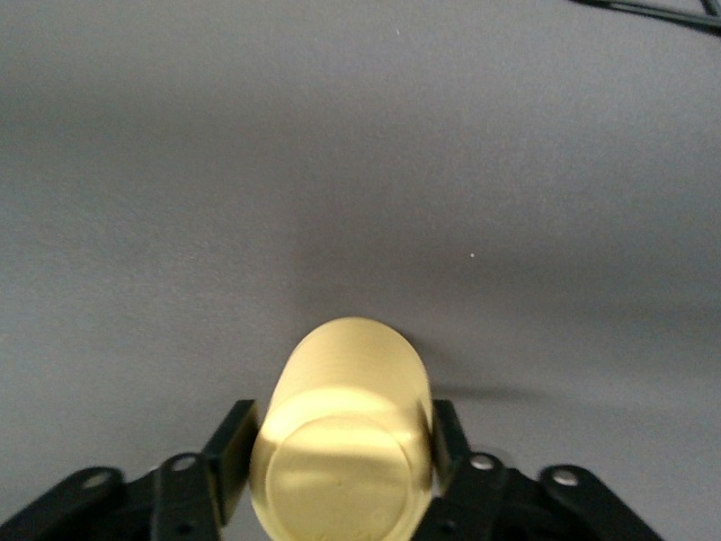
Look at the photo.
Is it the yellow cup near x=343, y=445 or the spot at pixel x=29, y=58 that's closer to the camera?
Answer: yellow cup near x=343, y=445
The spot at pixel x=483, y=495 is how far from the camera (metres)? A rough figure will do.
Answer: 0.10
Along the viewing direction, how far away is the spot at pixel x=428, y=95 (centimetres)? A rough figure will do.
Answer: 21
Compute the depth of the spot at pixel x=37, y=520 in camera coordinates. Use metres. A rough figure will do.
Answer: 0.09
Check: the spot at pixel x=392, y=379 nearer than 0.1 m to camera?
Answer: nope
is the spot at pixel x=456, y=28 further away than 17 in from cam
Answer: nope
